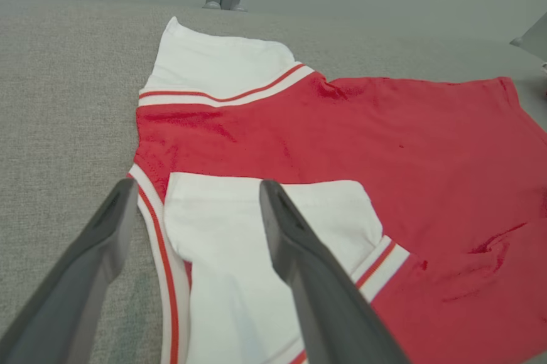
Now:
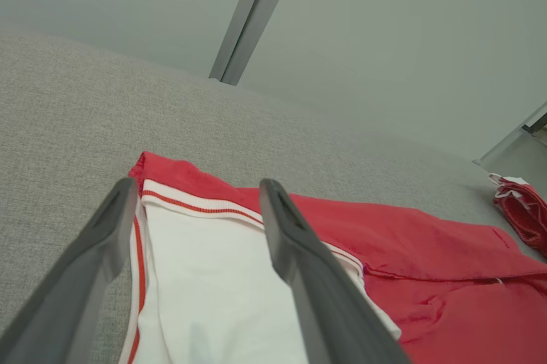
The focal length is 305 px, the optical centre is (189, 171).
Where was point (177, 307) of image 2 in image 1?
[217, 299]
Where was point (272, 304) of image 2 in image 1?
hidden
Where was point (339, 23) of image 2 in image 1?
out of view
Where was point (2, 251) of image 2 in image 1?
[27, 275]
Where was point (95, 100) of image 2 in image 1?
[83, 74]
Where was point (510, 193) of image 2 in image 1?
out of view
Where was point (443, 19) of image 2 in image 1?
out of view
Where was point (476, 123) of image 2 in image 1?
out of view
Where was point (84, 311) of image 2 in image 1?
on the gripper
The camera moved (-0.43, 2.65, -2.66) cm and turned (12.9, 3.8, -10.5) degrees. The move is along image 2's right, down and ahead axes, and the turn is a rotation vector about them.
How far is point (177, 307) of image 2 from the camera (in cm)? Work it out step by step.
In image 1: (217, 299)
Lens distortion: small
Without the rotation = (217, 299) rotated by (-12.9, -3.8, 10.5) degrees = (165, 391)
Disparity in y = 391 - 307 = 84 px
Pixels from centre = 391 - 171 = 220 px
Depth = (focal length × move down - pixels from centre × move ahead) / disparity = (305 × 2.65 - 220 × (-2.66)) / 84 = (808.25 - (-585.2)) / 84 = 1393.45 / 84 = 16.6 cm
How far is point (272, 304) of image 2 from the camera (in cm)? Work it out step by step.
In image 1: hidden, so can't triangulate
Depth ≈ 18.5 cm
